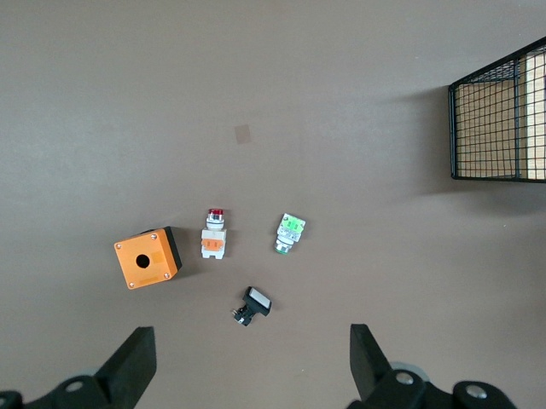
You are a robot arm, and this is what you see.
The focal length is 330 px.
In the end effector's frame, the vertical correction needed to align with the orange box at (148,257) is 1.8 inches down.
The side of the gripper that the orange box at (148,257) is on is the left.
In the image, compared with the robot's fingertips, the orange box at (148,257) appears higher.
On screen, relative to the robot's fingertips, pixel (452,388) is lower.
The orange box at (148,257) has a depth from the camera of 20.4 inches.
